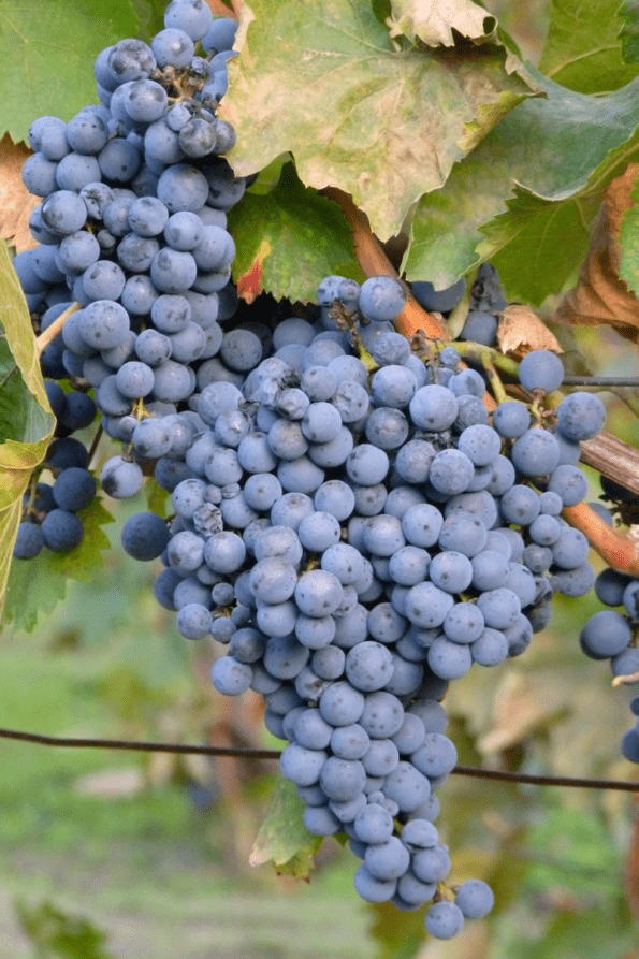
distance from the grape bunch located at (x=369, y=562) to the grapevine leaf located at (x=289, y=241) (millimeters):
111
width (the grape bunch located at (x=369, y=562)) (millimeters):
131
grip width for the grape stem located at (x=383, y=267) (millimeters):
9
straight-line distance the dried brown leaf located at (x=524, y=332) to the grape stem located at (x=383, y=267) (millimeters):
49
